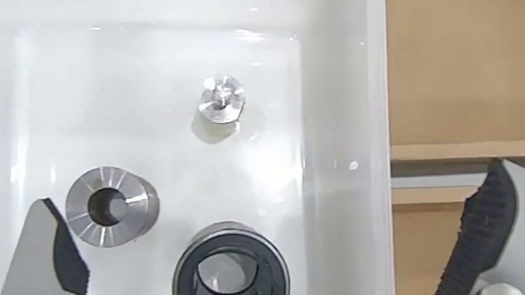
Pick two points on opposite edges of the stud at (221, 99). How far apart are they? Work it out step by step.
Real span ≈ 2.5 cm
Edges: (214, 124), (229, 76)
Apparent span = √((229 − 214)² + (124 − 76)²) = 50 px
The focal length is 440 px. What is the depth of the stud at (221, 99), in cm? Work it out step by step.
Distance from the camera = focal length × real span ÷ apparent span = 440 × 2.5 ÷ 50 = 22.0 cm
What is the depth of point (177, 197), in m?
0.26
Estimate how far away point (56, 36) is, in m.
0.25
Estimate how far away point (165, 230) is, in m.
0.26
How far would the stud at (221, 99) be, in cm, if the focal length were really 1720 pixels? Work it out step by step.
Distance from the camera = focal length × real span ÷ apparent span = 1720 × 2.5 ÷ 50 = 86.0 cm
